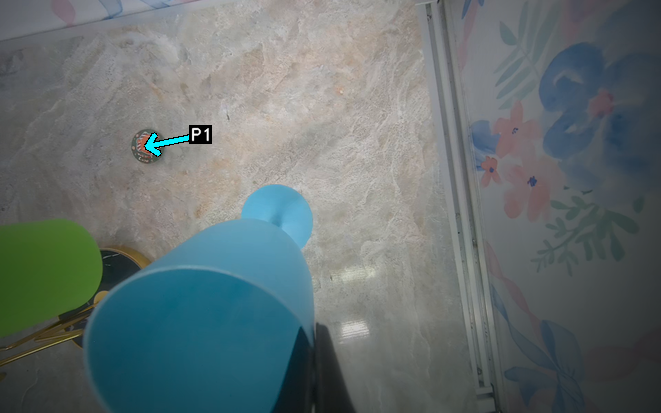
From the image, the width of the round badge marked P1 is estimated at 51 mm.
